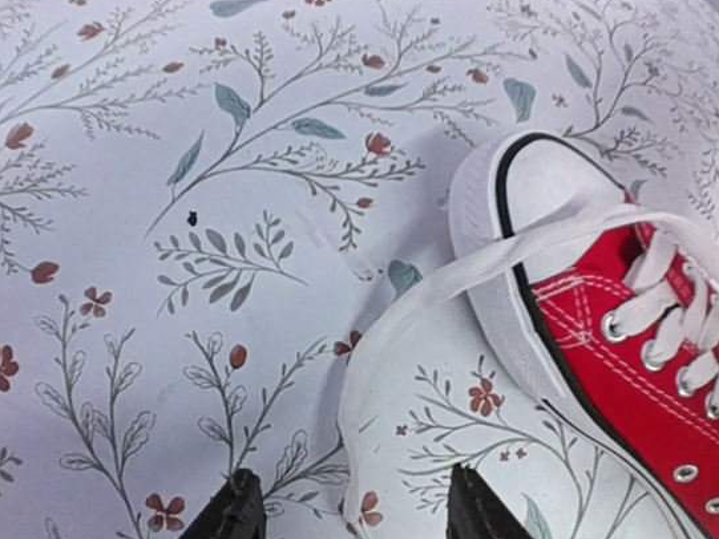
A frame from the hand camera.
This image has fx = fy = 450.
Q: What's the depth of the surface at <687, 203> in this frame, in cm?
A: Around 21.2 cm
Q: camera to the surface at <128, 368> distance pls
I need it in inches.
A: Around 5.3 in
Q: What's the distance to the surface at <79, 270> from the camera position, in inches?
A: Around 5.7 in
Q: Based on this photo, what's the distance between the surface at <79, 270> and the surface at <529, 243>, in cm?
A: Around 15.4 cm
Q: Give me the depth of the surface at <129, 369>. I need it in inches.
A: Around 5.3 in
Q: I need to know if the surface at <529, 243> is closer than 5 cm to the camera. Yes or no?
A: No
